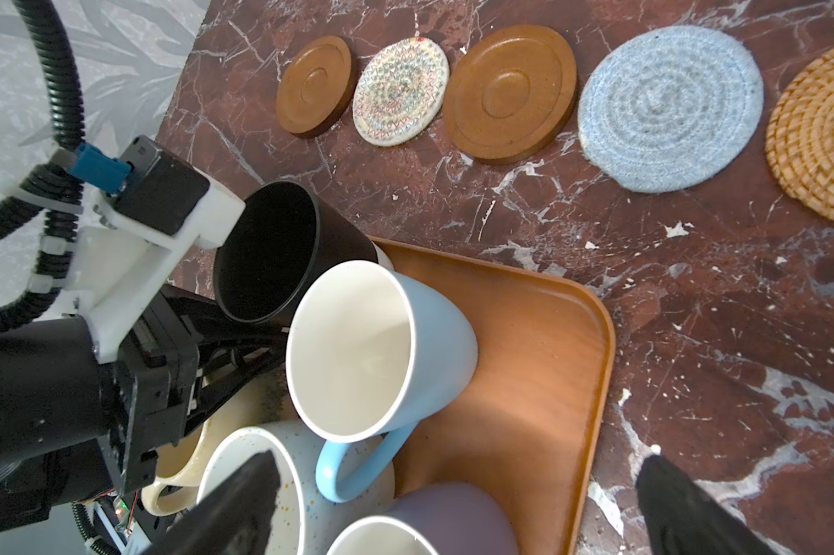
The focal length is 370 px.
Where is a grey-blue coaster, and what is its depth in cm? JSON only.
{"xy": [672, 94], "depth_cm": 24.0}
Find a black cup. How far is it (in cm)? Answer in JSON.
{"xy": [291, 236], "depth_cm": 28.7}
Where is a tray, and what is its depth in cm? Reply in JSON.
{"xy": [511, 440], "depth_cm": 24.1}
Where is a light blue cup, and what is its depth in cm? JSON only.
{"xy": [383, 342], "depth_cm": 26.1}
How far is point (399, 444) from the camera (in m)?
0.231
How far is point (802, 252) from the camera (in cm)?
19.9
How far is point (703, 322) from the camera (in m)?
0.212
